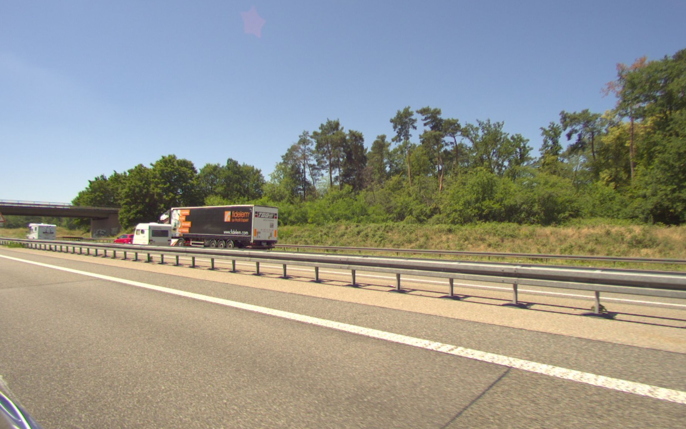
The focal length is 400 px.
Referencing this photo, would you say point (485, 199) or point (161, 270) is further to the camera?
point (485, 199)

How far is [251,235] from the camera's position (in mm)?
32185

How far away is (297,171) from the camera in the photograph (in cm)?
6855

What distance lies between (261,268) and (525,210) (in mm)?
41028

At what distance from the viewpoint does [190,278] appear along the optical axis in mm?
11642

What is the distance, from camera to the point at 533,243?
3344 centimetres

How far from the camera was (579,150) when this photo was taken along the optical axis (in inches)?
2232

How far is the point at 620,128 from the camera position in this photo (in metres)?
53.9

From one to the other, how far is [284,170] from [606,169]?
163 feet

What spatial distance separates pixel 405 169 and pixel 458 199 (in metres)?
18.0

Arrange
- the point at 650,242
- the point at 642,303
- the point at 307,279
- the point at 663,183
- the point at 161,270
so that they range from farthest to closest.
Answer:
1. the point at 663,183
2. the point at 650,242
3. the point at 161,270
4. the point at 307,279
5. the point at 642,303

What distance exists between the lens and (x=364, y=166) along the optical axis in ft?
256

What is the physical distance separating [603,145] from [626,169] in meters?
4.89

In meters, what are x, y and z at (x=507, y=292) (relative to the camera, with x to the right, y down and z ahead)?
(3.84, 1.76, 9.30)

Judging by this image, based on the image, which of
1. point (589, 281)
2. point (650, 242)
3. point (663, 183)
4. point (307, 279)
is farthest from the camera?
point (663, 183)

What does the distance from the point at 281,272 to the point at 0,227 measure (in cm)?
4347

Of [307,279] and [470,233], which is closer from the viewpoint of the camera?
[307,279]

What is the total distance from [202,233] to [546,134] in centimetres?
6913

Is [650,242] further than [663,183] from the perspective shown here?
No

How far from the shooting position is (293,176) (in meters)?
68.5

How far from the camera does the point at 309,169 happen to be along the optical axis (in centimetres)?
6865

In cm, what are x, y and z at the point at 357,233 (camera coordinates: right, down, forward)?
(151, 203, 4357)

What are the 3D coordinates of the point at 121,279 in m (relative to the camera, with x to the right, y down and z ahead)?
(-6.47, 1.85, 11.57)
